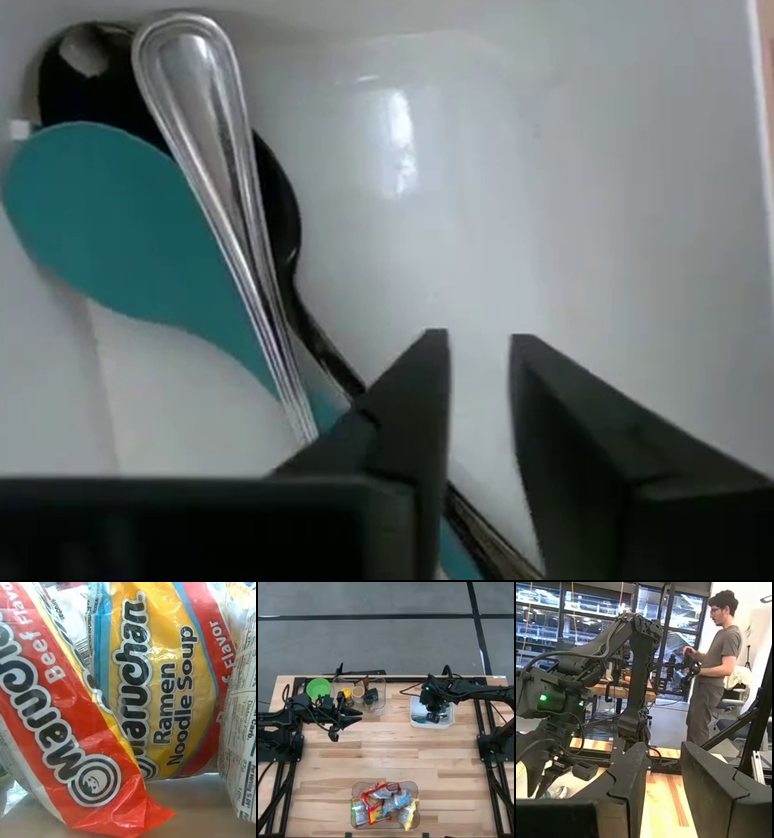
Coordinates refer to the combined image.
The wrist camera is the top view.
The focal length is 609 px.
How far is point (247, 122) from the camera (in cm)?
14.7
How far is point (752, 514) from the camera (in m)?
0.040
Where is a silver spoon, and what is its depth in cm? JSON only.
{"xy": [211, 122], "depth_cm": 14.5}
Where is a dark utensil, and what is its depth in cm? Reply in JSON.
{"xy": [81, 68], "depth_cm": 14.6}
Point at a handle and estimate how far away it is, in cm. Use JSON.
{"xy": [463, 517], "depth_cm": 14.1}
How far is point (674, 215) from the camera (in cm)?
18.0
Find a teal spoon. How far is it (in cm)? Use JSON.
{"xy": [109, 235], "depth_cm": 14.8}
